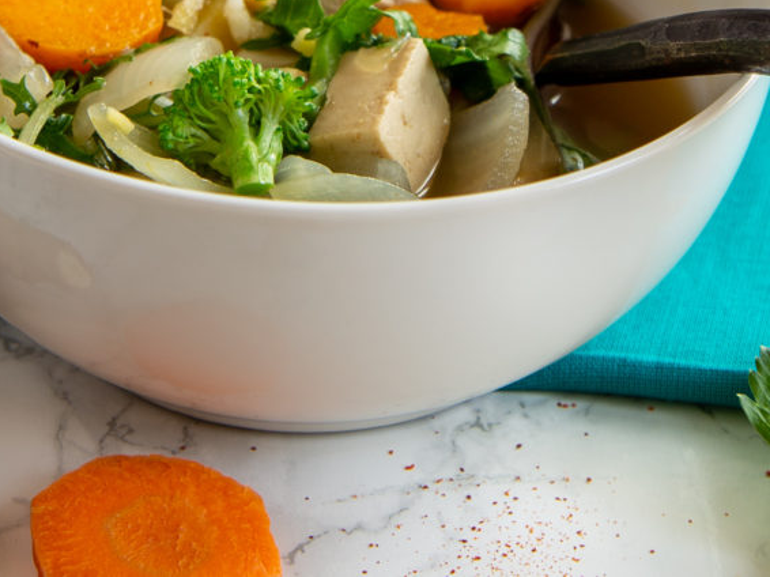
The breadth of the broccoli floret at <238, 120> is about 2.5cm.
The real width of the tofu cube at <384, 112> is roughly 2.2cm.
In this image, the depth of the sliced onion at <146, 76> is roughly 37.3cm.
